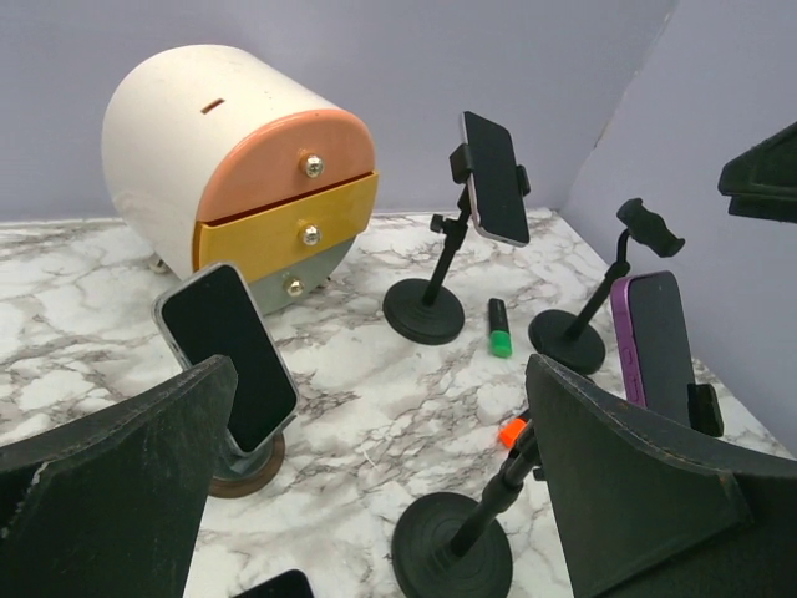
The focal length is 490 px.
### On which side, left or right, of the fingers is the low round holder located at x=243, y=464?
left

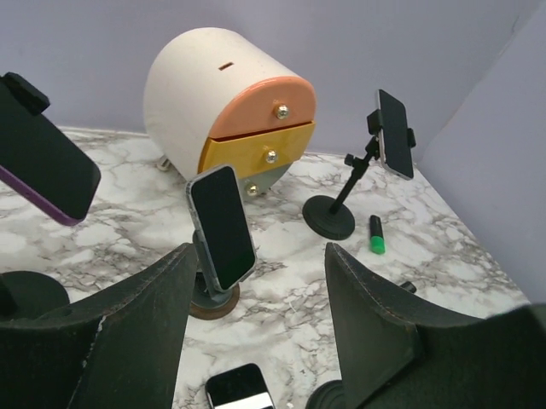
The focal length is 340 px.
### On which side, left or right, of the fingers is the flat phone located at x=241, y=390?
left

